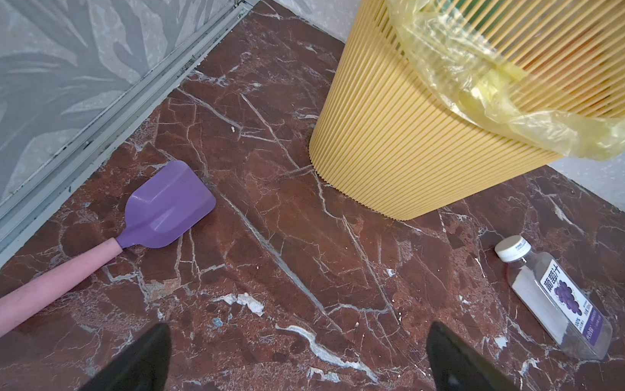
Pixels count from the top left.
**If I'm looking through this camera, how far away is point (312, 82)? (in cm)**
Estimated at 43.6 cm.

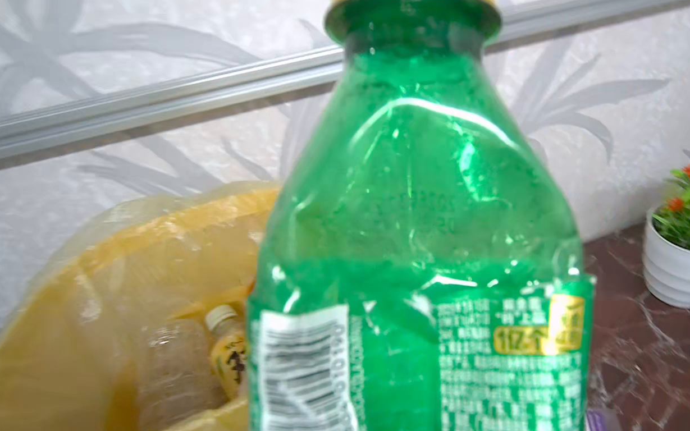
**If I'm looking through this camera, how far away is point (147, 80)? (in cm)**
Estimated at 46.8 cm.

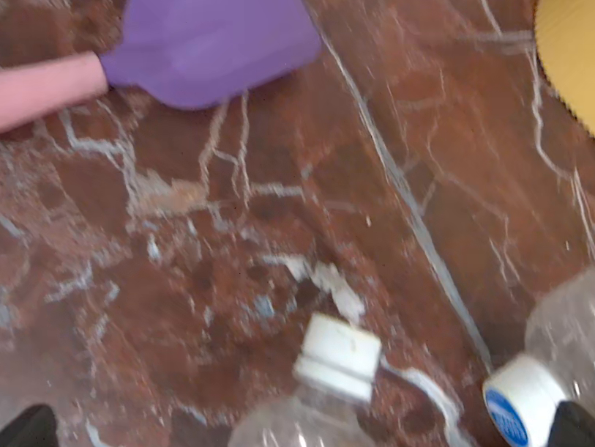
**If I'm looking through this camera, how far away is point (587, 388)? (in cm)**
Estimated at 21.6 cm.

